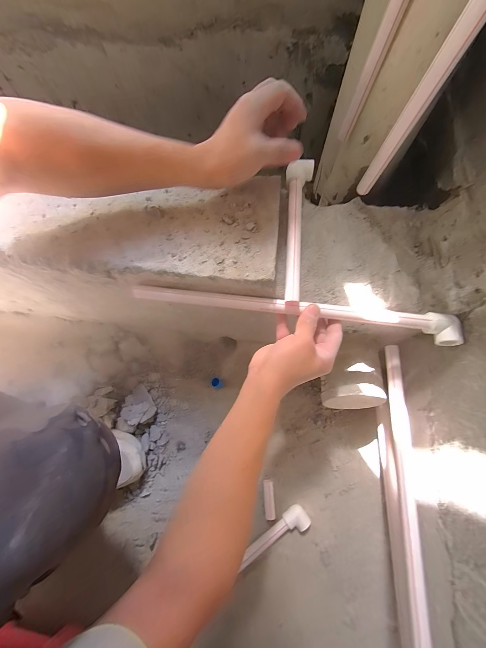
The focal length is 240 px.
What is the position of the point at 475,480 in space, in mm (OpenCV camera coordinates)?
(282, 189, 289)

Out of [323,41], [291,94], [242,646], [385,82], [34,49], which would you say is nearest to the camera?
[291,94]

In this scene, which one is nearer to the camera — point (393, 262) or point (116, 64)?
point (393, 262)

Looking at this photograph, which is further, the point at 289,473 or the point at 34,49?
the point at 34,49

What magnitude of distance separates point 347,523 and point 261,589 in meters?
0.21

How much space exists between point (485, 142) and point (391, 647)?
2.598ft

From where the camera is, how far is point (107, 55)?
570 mm

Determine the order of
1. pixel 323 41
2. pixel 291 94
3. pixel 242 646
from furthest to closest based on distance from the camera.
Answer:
pixel 323 41 → pixel 242 646 → pixel 291 94

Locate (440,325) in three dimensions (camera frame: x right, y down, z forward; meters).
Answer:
(0.267, 0.001, 0.323)

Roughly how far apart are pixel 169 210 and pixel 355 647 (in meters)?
0.79

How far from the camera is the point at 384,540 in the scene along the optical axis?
1.452ft

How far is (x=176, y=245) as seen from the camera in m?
0.34

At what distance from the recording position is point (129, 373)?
58.3 cm

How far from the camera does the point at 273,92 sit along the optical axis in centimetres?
27.3

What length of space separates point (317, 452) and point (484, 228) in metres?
0.49

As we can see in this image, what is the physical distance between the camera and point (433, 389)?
37.0 centimetres

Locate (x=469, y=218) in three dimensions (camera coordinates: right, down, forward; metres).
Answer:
(0.313, -0.145, 0.330)

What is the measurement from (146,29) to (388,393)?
2.980 ft

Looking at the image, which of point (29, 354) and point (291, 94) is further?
point (29, 354)

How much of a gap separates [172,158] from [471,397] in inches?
18.42

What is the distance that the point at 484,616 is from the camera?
258 millimetres

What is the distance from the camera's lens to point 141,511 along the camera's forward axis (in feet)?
1.67

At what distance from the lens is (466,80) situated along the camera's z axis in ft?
1.21
